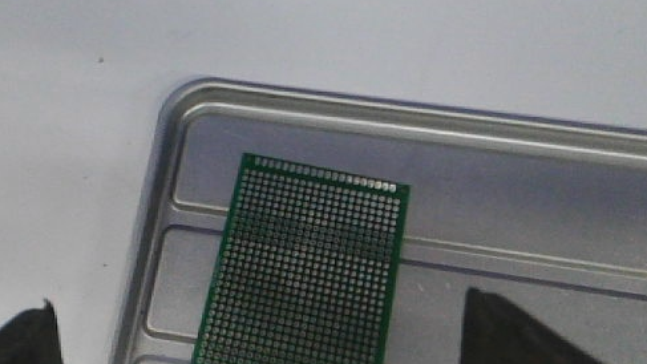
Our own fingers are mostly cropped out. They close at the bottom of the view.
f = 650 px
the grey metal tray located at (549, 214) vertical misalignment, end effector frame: 0.022 metres down
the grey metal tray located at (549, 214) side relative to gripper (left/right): Right
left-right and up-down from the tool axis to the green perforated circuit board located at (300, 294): 0.014 metres to the right and 0.045 metres down
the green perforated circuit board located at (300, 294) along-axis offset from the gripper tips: 0.094 metres
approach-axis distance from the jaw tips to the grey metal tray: 0.109 metres
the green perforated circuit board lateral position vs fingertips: 0.014 metres to the right
